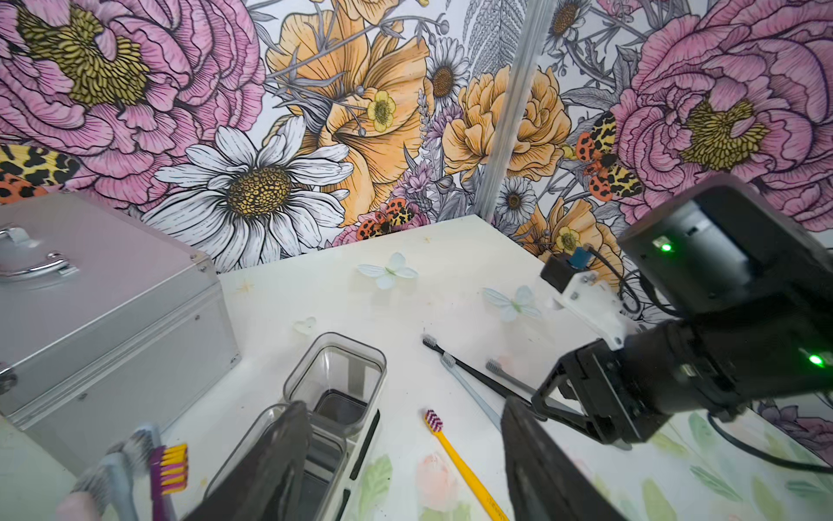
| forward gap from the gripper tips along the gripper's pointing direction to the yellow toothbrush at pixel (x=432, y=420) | 15.9 centimeters |
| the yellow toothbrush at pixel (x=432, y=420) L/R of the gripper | right |
